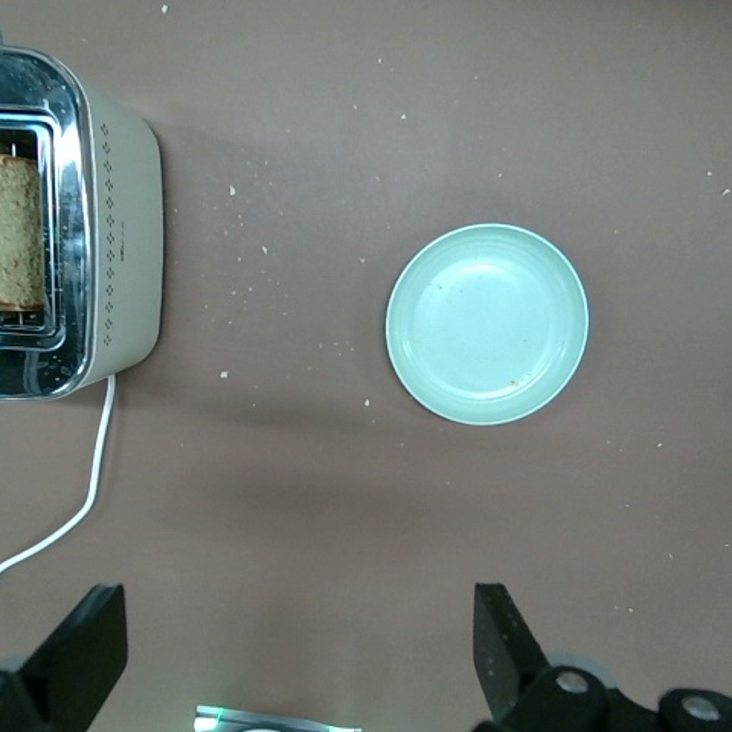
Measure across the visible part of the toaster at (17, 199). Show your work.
True span ≈ 24.4 cm
Opposite edges: (17, 48), (17, 398)
Span in pixels = 398 − 48 = 350 px
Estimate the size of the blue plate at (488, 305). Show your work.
True span ≈ 19.7 cm
Opposite edges: (386, 324), (587, 324)
Span in pixels = 587 − 386 = 201 px
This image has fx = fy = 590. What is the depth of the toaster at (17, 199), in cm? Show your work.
Distance from the camera = focal length × true span ÷ span in pixels = 590 × 24.4 ÷ 350 = 41.1 cm
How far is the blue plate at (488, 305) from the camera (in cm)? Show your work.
Distance from the camera = focal length × true span ÷ span in pixels = 590 × 19.7 ÷ 201 = 57.8 cm
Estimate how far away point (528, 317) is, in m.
0.591
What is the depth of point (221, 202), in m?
0.583
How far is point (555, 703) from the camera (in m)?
0.098
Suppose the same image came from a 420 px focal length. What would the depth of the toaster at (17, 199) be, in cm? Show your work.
Distance from the camera = focal length × true span ÷ span in pixels = 420 × 24.4 ÷ 350 = 29.3 cm
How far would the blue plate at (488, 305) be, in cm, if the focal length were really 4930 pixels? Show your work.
Distance from the camera = focal length × true span ÷ span in pixels = 4930 × 19.7 ÷ 201 = 483.2 cm
